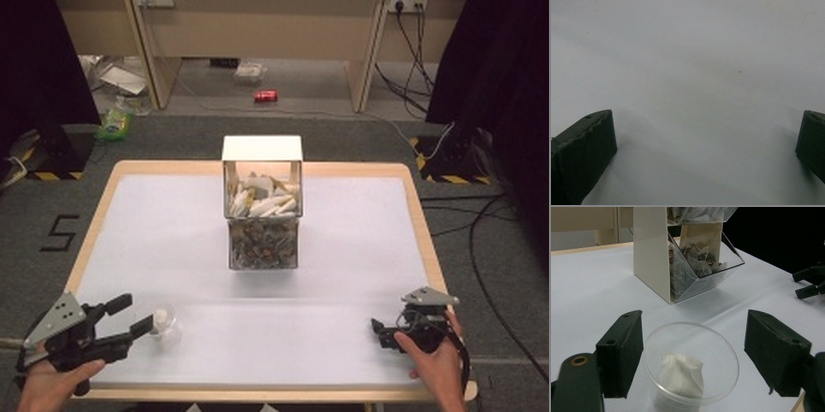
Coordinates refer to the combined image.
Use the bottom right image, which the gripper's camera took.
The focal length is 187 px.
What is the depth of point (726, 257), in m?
0.358
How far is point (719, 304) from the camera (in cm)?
35.8
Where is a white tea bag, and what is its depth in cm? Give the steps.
Position in the image: (683, 375)
Edge pixels: (661, 371), (703, 379)
Apparent size = sqrt((703 - 661)**2 + (379 - 371)**2) = 43 px
Physical size ~ 3.6 cm
Depth = focal length * physical size / apparent size = 187 * 3.6 / 43 = 15.7 cm
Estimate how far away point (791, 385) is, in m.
0.074
